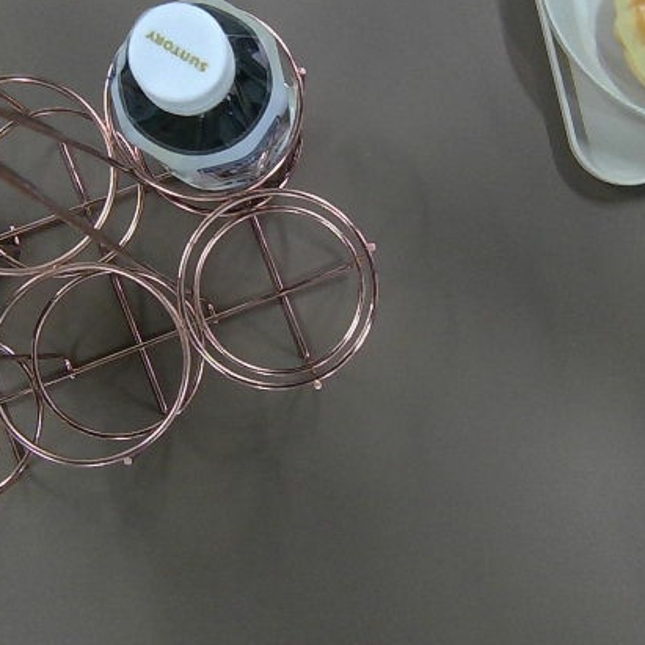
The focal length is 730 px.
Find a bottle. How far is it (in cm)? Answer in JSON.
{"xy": [204, 87], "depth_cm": 21.6}
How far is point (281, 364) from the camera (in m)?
0.43
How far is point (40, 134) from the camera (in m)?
0.43
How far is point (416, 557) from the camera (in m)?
0.42
